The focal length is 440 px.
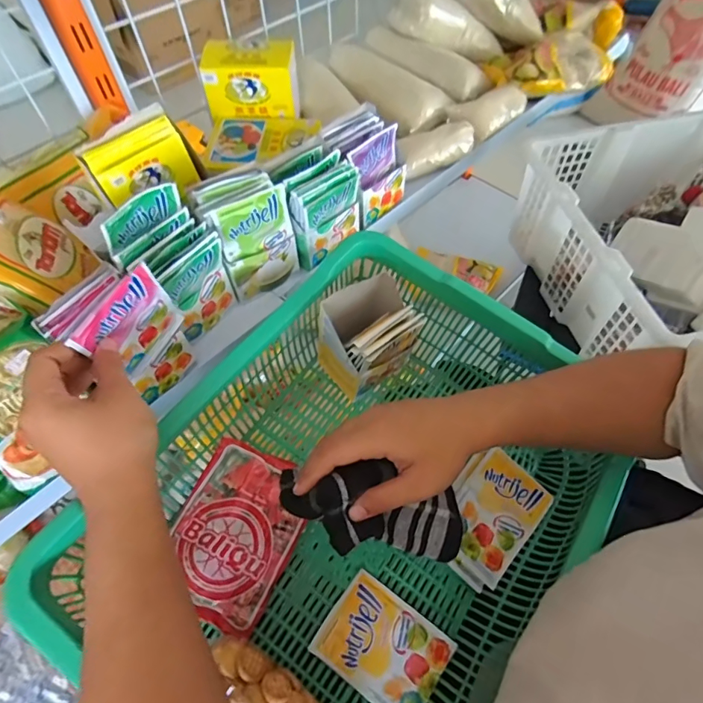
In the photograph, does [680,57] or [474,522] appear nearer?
[474,522]

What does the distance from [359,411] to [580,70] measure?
66.3 cm

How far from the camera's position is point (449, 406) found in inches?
13.40

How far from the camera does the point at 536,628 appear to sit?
29.4cm

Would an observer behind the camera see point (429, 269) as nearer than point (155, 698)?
No

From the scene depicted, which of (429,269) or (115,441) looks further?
(429,269)

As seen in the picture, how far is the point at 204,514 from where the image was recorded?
417 millimetres

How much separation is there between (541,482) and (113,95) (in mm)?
655

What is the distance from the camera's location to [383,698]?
0.37m

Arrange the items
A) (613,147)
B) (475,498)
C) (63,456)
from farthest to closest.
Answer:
(613,147), (475,498), (63,456)

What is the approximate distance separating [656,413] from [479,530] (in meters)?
0.19

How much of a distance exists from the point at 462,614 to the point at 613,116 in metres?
1.68

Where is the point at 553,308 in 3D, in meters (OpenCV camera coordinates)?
(0.301, -0.064, 0.659)

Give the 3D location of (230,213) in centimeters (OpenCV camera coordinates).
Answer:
(-11.8, -13.6, 43.5)

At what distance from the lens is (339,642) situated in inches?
15.16

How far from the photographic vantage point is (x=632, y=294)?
48.0 cm

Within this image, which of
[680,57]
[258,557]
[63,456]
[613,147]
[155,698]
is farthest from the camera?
[680,57]

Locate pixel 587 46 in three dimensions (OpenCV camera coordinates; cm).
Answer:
(37.6, -48.5, 70.4)

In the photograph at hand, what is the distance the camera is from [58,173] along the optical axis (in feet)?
1.59

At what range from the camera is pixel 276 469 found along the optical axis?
44.5 cm

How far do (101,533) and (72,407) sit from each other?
0.274ft

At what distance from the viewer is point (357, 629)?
0.39 meters

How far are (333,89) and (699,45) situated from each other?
4.480 feet
